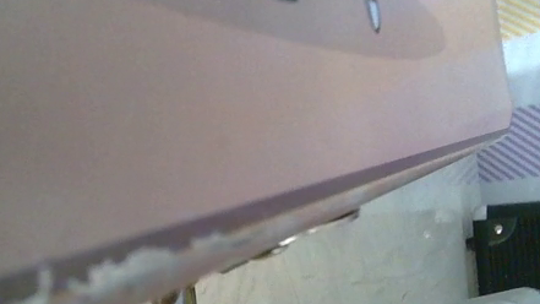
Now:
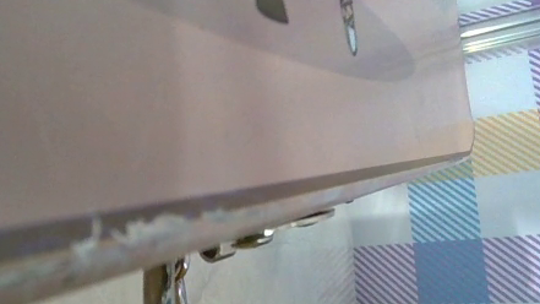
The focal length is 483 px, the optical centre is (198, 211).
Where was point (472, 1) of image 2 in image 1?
out of view
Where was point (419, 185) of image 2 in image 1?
out of view
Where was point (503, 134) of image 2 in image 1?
out of view
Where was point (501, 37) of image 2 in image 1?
out of view
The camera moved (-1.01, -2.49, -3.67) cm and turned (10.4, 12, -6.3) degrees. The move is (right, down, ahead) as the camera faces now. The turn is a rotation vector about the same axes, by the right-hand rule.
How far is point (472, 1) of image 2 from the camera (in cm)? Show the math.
In image 1: out of view, so can't triangulate
Depth by eye ~ 65.2 cm
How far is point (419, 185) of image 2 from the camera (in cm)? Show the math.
In image 1: out of view, so can't triangulate
Depth by eye ~ 70.7 cm
